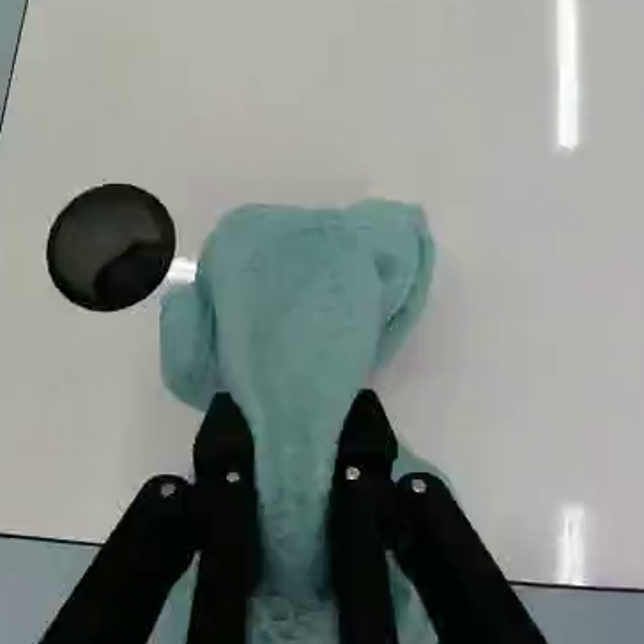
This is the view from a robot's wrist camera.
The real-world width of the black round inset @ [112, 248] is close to 0.090 m.
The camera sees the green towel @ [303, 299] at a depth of 0.132 m.
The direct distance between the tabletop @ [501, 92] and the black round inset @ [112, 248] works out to 0.285 m.
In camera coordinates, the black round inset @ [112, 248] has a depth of 0.285 m.
